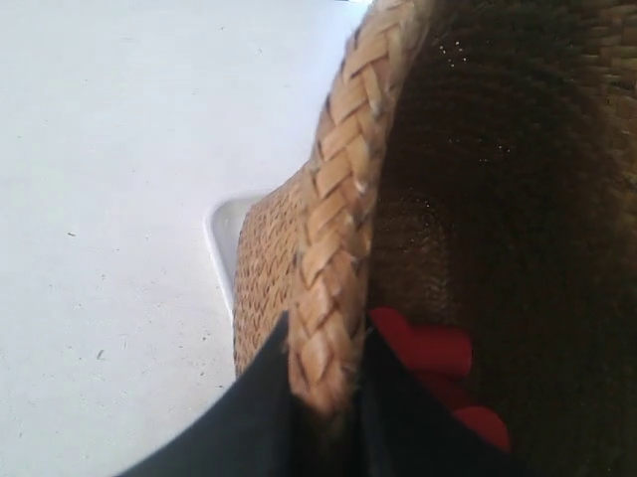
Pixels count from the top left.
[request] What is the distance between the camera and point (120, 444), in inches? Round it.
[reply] 11 in
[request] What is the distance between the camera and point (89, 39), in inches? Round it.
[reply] 16 in
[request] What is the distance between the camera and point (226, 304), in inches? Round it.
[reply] 13 in
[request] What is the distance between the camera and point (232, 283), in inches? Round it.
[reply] 14 in
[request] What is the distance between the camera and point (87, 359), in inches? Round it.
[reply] 12 in
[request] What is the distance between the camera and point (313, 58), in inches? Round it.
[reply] 20 in
